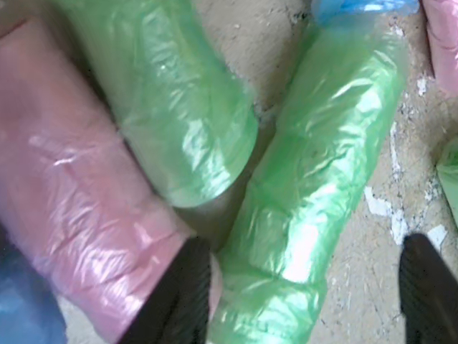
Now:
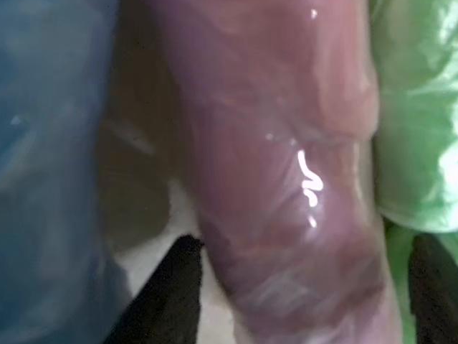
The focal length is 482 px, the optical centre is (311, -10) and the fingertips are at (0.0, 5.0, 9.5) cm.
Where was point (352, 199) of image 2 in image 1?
[118, 189]
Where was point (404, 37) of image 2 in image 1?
[116, 84]
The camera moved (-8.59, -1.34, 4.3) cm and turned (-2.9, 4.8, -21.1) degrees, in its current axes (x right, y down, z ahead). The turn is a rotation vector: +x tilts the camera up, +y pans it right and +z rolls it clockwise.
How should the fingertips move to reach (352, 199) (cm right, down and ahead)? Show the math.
Same point in image 1: (118, 189)
Lens distortion: small
With the camera's turn undone = (118, 189) rotated by (2.9, -4.8, 21.1) degrees = (17, 78)
Shift in x = 17 − 352 = -335 px
Pixels from centre = 17 − 311 = -294 px
Depth = (focal length × move right − pixels from centre × move ahead) ÷ shift = (482 × (-8.59) − (-294) × 4.3) ÷ (-335) = (-4140.38 − (-1264.2)) ÷ (-335) = -2876.18 ÷ (-335) = 8.6 cm
Right of the camera ≈ 0.7 cm
Down from the camera ≈ 3.5 cm
From the fingertips = (right, down, depth) − fingertips = (0.7, 3.5, 8.6) − (0.0, 5.0, 9.5) = (0.7, -1.5, -0.9) cm
Between the fingers? no
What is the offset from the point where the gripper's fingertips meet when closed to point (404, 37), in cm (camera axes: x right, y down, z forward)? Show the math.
Same point in image 1: (116, 84)
Lens distortion: small
With the camera's turn undone = (116, 84) rotated by (2.9, -4.8, 21.1) degrees = (52, -24)
Shift in x = 52 − 404 = -352 px
Pixels from centre = 52 − 311 = -259 px
Depth = (focal length × move right − pixels from centre × move ahead) ÷ shift = (482 × (-8.59) − (-259) × 4.3) ÷ (-352) = (-4140.38 − (-1113.7)) ÷ (-352) = -3026.68 ÷ (-352) = 8.6 cm
Right of the camera = (x − centre x) × depth ÷ focal length = (404 − 311) × 8.6 ÷ 482 = 1.7 cm
Down from the camera = (y − centre y) × depth ÷ focal length = (37 − (-10)) × 8.6 ÷ 482 = 0.8 cm
From the fingertips = (right, down, depth) − fingertips = (1.7, 0.8, 8.6) − (0.0, 5.0, 9.5) = (1.7, -4.2, -0.9) cm
Between the fingers? no
